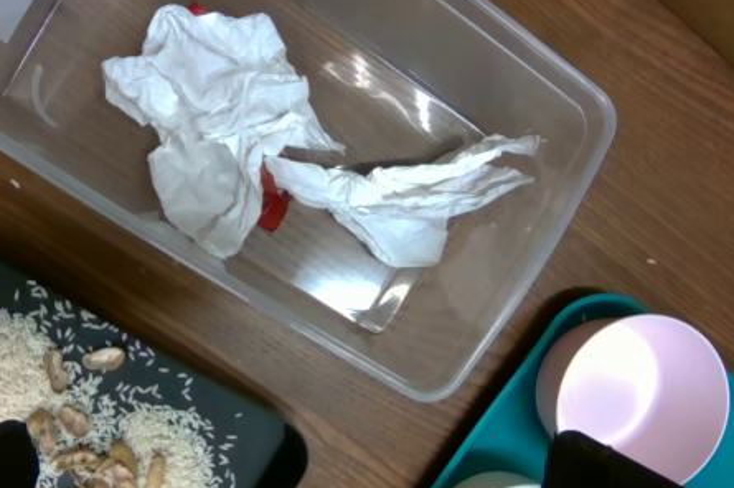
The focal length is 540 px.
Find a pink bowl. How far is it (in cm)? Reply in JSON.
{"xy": [632, 386], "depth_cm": 38.1}
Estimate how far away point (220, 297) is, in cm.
35.4
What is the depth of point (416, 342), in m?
0.372
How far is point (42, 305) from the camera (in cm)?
33.5
